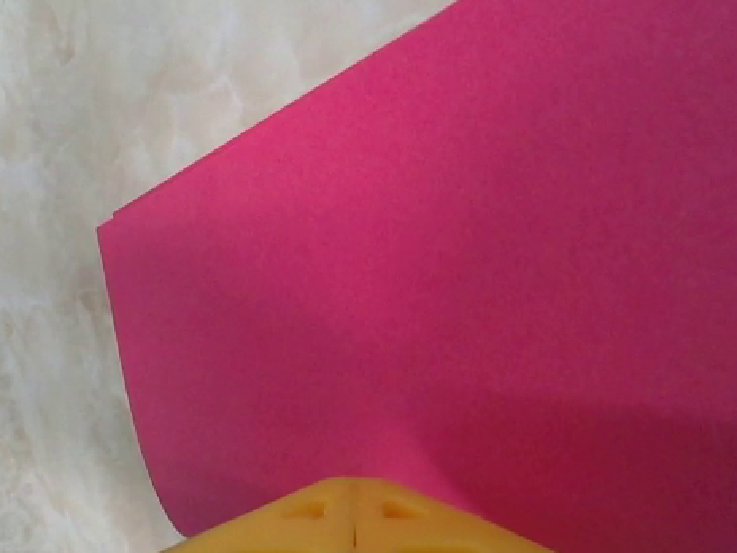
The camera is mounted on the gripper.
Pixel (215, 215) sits 0.138 m from the camera.
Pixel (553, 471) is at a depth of 0.092 m.
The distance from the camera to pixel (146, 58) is 0.147 m.
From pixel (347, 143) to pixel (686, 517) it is 0.074 m.
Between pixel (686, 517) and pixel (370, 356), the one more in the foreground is pixel (686, 517).
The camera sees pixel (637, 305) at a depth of 0.079 m.
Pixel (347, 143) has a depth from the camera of 0.107 m.
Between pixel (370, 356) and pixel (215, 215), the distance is 0.051 m.
